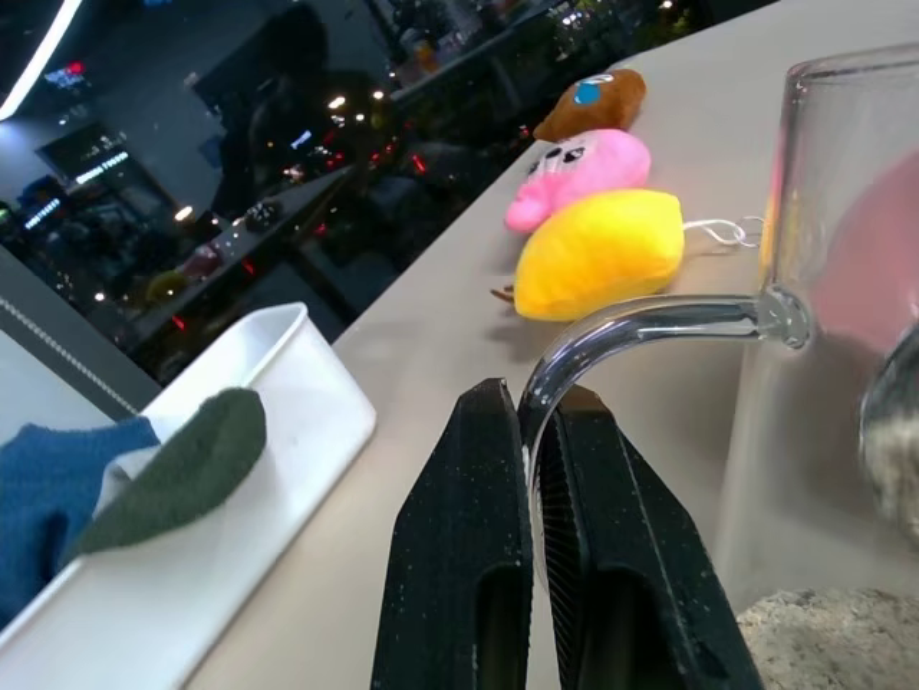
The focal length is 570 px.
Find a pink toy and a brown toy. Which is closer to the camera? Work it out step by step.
Pink toy: at (588, 166), depth ≈ 37.4 cm
Brown toy: at (593, 102), depth ≈ 48.1 cm
Depths: 37.4 < 48.1
Closer to the camera: pink toy
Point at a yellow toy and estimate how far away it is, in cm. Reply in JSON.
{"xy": [599, 255], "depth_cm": 28.0}
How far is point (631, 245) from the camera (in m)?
0.274
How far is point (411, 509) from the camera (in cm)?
6.6
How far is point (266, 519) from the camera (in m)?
0.291
